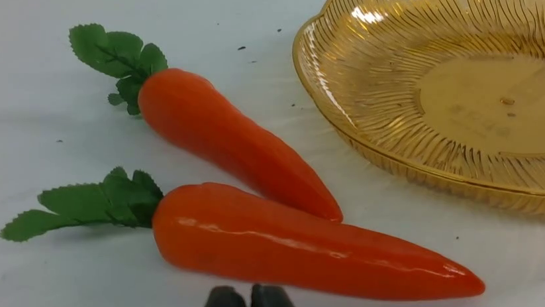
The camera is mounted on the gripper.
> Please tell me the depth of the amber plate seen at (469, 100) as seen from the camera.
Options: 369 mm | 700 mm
369 mm
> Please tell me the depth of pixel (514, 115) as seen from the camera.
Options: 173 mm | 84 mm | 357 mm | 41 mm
357 mm
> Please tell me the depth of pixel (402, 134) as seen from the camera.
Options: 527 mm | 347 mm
347 mm
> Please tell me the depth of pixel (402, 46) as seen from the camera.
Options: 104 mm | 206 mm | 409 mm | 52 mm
409 mm
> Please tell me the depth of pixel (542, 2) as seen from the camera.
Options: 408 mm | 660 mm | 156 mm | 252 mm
408 mm
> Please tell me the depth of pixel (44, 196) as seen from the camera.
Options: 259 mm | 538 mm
259 mm
